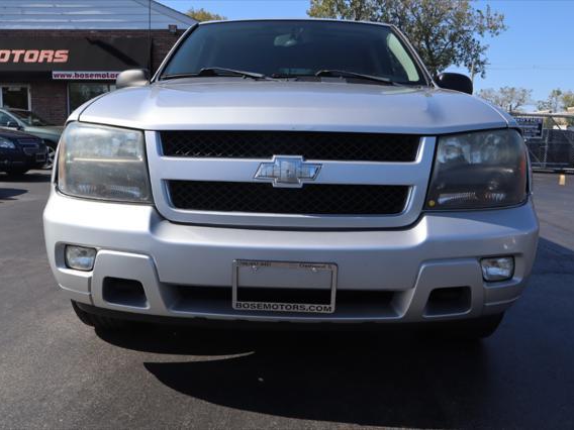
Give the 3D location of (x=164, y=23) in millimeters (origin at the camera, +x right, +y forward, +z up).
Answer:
(-4390, 19439, 6845)

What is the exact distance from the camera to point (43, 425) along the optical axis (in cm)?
221

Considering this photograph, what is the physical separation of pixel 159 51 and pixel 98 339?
17608mm

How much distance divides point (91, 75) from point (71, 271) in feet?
60.6

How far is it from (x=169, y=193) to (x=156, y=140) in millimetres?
215

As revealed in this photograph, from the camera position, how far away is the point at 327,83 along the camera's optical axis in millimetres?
2866

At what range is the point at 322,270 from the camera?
1.99 meters

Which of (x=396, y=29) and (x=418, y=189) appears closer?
(x=418, y=189)

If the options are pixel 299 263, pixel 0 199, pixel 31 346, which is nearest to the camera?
pixel 299 263

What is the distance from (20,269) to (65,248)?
8.44 feet

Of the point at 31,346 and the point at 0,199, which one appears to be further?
the point at 0,199

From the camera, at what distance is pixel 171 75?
3410 mm

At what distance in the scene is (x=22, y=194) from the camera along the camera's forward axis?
8.74 metres

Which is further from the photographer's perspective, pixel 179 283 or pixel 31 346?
pixel 31 346

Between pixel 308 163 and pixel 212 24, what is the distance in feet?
7.72

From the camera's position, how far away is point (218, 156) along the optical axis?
212 centimetres

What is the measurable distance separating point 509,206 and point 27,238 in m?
4.81

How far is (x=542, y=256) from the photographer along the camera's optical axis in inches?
207

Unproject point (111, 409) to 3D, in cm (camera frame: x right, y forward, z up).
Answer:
(-76, 234, -84)

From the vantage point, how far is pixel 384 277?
200 centimetres

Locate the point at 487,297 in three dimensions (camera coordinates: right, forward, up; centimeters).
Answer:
(78, 215, -32)

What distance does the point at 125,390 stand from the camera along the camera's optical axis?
2.50 metres

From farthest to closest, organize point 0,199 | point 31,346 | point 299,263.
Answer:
point 0,199 > point 31,346 > point 299,263
